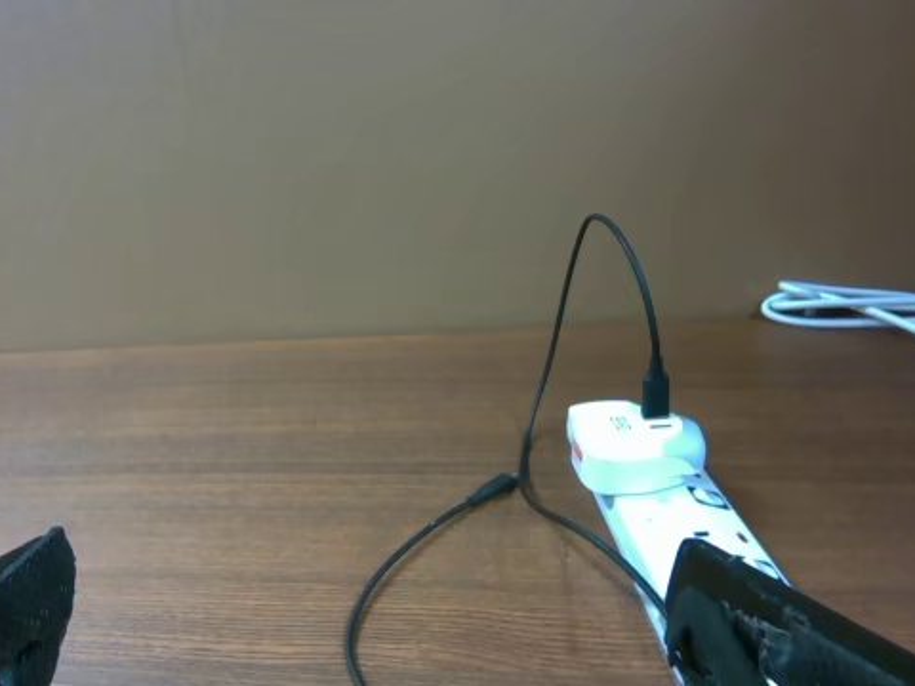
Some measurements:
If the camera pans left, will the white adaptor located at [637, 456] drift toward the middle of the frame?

no

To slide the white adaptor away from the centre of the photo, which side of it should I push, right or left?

left

